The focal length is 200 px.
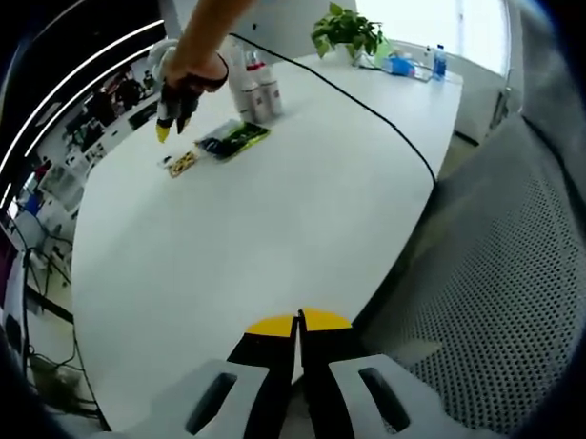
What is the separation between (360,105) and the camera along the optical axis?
1.329ft

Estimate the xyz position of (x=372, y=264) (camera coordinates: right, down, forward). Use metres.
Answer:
(0.075, 0.043, 0.180)

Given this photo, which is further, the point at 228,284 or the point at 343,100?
the point at 343,100

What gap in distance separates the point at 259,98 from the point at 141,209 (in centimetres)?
31.4

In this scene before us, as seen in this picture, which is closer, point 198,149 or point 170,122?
point 170,122

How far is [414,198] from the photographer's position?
0.22 meters

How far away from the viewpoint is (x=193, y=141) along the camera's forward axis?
1.331 ft

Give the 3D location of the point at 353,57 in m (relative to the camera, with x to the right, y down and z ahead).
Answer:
(0.284, -0.766, 0.698)

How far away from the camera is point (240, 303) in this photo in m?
0.17

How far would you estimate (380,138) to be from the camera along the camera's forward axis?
1.005ft

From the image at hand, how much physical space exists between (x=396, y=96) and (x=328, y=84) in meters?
0.23

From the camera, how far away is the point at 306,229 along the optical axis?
216mm

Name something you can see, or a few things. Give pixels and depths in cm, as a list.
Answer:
- small gold sachet (181,164): 35.0 cm
- flat green-and-black packet (232,140): 35.9 cm
- white table (271,238): 21.5 cm

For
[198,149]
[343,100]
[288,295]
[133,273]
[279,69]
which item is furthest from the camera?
[279,69]

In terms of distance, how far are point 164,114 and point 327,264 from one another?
0.34 metres

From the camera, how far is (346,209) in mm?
224

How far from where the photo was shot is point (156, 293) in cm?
18.8

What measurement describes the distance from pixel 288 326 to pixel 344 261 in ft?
0.36
